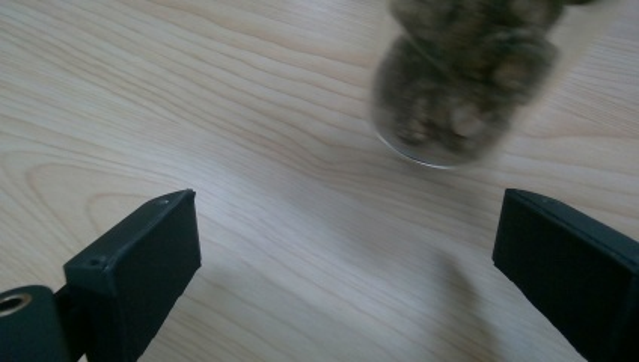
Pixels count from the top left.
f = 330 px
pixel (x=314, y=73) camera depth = 6 in
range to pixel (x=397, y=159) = 5 in
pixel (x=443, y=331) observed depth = 4 in
